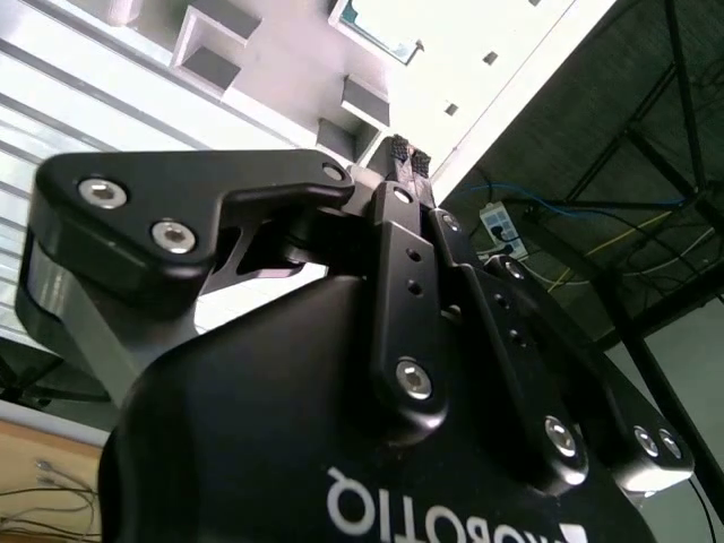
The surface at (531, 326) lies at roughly 0.113 m from the camera.
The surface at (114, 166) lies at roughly 0.079 m from the camera.
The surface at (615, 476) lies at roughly 0.094 m from the camera.
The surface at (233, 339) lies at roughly 0.070 m from the camera.
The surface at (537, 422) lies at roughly 0.077 m from the camera.
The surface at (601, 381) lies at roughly 0.103 m from the camera.
